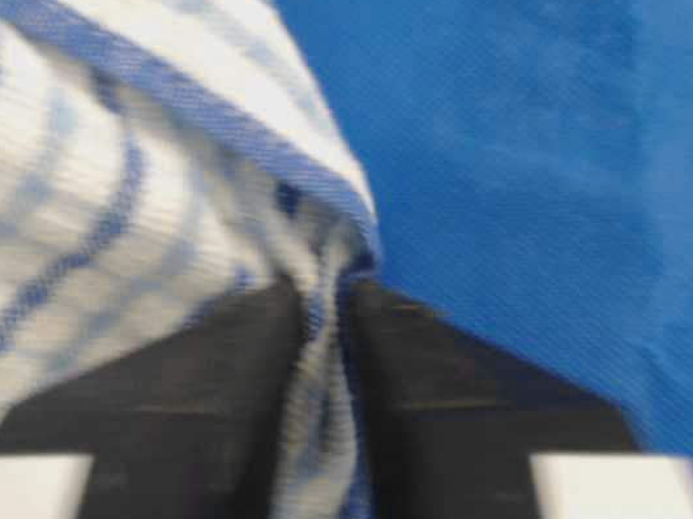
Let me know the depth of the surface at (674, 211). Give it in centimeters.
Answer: Looks like 17.6 centimeters.
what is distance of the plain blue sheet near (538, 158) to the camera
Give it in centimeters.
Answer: Around 17.8 centimeters.
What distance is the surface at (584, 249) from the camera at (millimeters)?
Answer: Estimated at 176 millimeters.
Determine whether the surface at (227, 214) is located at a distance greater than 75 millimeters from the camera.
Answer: yep
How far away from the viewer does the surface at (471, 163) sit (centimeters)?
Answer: It's roughly 17.8 centimeters from the lens.
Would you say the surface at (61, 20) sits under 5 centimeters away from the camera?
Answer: nope
